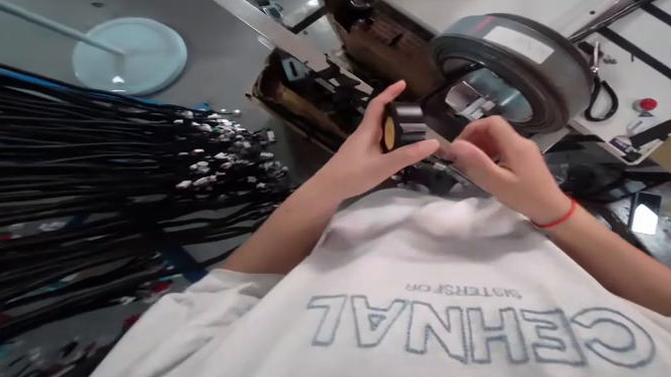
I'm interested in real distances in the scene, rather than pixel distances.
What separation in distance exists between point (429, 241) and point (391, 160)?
0.117 meters

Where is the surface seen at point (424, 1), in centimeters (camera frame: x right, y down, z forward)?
(13.9, -40.3, 44.1)

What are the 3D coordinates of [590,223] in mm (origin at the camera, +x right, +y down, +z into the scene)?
(220, 44, 250)

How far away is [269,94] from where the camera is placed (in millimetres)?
970

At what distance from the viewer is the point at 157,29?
146.5 cm

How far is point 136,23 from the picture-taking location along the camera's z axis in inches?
55.80

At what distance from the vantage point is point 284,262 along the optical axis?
1.068ft

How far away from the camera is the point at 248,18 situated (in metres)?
0.541

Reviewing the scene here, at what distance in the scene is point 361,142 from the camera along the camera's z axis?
0.921 feet

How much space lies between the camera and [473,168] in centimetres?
24.2

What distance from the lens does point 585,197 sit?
120.3cm

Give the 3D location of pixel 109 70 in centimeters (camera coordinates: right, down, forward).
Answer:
(-106.9, -75.9, 168.2)

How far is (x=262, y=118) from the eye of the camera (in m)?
1.425
